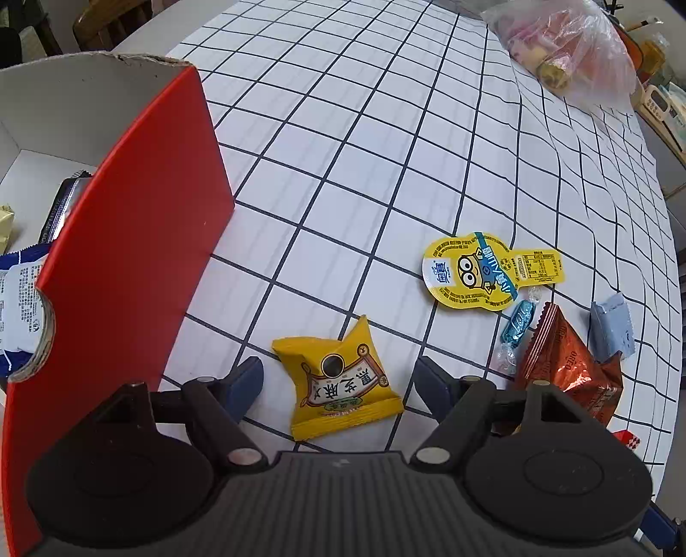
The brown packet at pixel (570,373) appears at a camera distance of 14 centimeters.
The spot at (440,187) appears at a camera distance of 22 centimeters.
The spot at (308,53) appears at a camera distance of 25 centimeters.
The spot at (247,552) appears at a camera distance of 3 centimeters.
